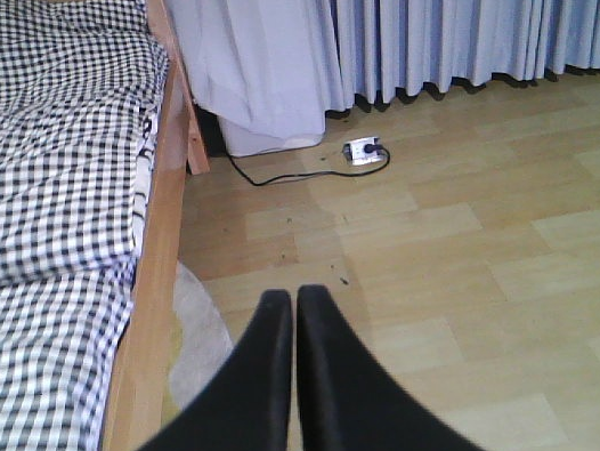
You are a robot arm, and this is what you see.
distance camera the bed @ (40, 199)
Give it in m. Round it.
0.83 m
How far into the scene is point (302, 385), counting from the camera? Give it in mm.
109 mm
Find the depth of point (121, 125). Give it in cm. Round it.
99 cm
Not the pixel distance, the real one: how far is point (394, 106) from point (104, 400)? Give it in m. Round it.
1.61 m
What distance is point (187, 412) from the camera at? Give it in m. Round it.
0.08 m
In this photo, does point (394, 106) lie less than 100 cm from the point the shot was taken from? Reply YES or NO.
NO
